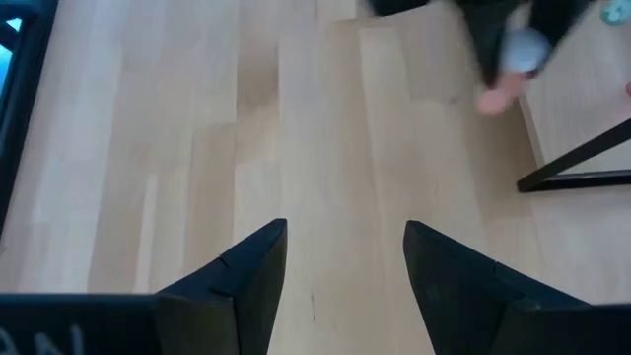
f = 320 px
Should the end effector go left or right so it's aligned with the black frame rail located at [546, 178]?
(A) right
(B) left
A
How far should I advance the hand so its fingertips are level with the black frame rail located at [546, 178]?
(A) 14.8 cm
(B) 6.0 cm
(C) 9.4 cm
A
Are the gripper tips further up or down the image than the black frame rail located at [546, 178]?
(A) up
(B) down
B
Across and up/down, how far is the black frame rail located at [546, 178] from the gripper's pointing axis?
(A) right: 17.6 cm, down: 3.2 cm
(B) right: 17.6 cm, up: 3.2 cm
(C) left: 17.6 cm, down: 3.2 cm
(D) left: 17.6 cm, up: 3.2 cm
A
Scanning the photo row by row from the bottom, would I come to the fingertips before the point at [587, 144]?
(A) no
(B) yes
B
